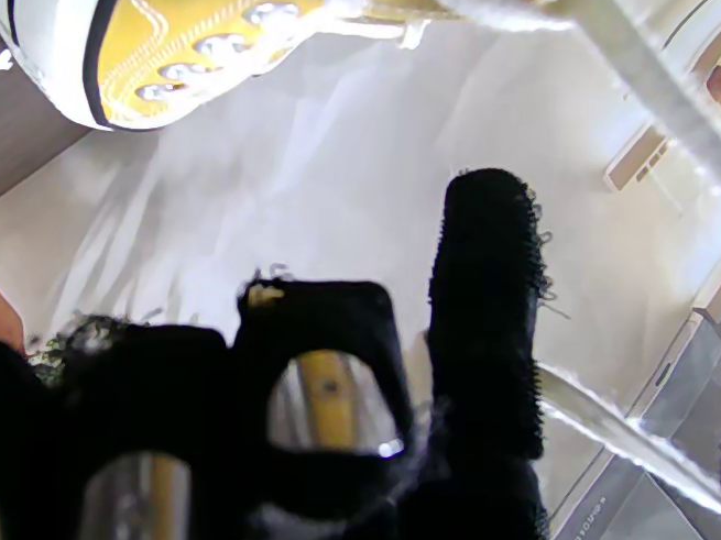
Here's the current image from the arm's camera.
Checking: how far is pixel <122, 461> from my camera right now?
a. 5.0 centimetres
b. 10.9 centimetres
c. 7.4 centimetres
c
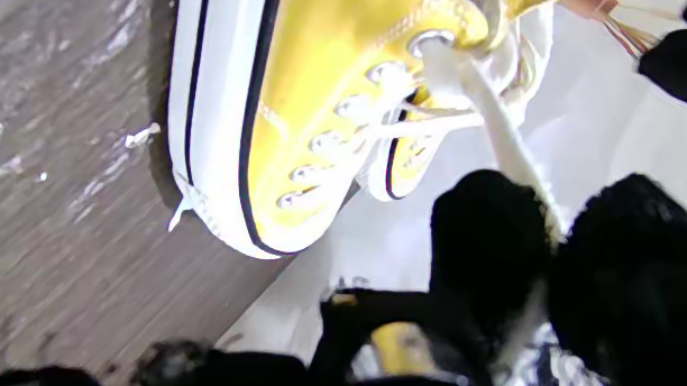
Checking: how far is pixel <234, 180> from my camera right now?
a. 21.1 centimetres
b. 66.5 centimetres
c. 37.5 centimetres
a
